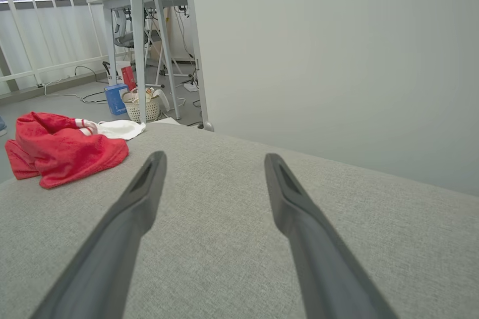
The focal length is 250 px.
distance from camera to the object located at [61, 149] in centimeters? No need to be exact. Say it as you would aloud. thirty-four centimetres
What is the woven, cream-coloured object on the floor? A basket
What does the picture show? Two grey gripper fingers reach over a grey fabric surface with a crumpled red cloth on the left, beside a plain pale wall and a cluttered floor area.
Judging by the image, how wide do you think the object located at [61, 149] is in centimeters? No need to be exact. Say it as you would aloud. fourteen centimetres
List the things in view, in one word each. Cloth, basket, gripper, wall, cushion, floor, cables
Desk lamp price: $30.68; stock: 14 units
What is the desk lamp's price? The desk lamp's price is $30.68.
